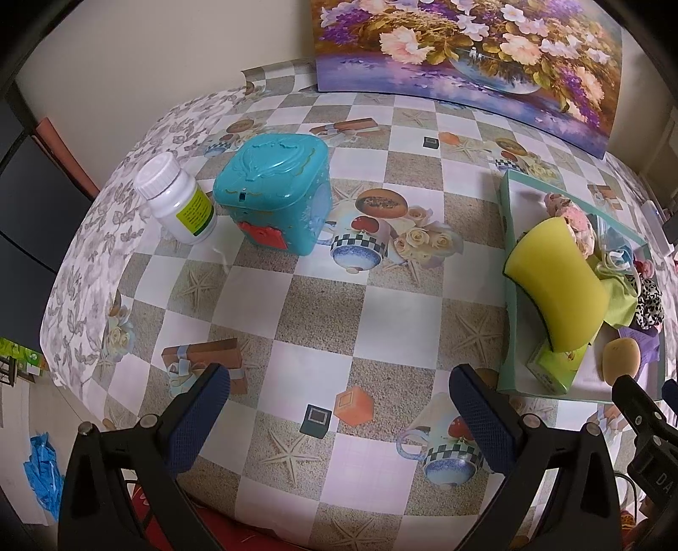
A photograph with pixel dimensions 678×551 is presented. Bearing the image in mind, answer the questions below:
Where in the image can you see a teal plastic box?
(276, 199)

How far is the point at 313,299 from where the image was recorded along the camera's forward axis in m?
0.22

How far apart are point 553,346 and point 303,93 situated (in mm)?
521

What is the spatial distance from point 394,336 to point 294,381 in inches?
3.42

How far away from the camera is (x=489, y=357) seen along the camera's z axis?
0.18 metres

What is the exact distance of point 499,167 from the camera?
25.9 cm

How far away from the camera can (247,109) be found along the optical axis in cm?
37.8

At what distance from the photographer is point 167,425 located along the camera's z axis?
6.0 centimetres

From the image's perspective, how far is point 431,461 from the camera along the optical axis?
15.8 centimetres

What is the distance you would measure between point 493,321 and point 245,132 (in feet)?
1.38

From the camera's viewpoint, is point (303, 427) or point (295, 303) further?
point (295, 303)

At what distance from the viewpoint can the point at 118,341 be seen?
227mm

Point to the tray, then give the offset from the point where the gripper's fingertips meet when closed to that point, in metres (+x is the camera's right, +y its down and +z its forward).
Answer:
(508, 296), offset (0.151, -0.030, 0.064)

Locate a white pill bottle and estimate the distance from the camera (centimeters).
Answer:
(178, 199), 20.3 centimeters

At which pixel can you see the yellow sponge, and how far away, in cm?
[554, 288], 13.7 cm

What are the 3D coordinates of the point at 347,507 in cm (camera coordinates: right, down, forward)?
(0.7, 16.8, 15.0)

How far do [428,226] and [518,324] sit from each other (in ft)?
0.41

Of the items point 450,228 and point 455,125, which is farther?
point 455,125

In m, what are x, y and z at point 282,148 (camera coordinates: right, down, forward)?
(-0.043, -0.109, 0.175)

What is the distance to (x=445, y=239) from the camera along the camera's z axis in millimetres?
228

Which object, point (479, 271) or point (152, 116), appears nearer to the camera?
point (479, 271)
